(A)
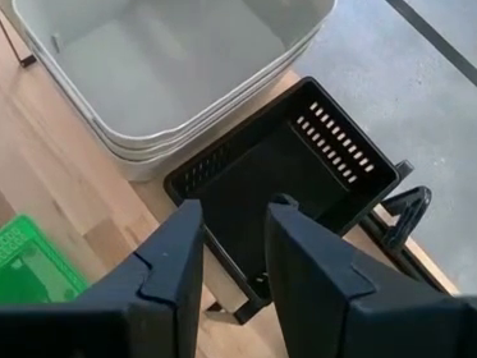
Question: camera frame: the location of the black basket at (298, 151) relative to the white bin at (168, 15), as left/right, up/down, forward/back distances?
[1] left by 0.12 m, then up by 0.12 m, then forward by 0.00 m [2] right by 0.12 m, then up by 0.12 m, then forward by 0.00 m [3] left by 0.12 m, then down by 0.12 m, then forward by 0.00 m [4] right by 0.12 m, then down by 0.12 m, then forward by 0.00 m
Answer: [4]

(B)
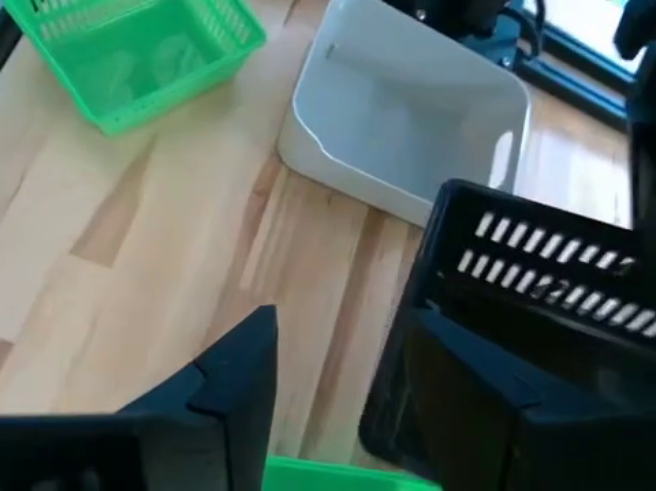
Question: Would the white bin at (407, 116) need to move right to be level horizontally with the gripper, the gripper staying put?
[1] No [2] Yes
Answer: [1]

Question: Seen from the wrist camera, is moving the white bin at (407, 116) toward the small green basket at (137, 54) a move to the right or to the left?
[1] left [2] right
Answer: [1]

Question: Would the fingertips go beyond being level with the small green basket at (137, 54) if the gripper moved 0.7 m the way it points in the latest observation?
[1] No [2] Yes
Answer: [2]

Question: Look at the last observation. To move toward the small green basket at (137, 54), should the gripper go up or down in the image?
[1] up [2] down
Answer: [1]

